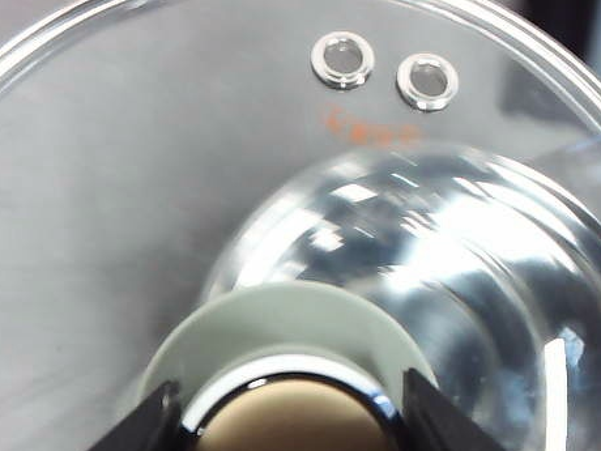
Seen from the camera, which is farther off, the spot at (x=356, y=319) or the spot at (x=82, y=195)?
The spot at (x=82, y=195)
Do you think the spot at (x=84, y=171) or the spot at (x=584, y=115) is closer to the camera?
The spot at (x=584, y=115)
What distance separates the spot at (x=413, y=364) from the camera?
11.7 cm
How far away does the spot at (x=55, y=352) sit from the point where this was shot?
40.8 cm
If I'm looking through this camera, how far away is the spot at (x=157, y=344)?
41.4 cm
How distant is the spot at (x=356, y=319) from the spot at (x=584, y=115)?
10.5 cm
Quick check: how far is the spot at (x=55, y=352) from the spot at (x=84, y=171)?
13.5 cm
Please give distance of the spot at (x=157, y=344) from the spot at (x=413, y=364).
32.6 cm
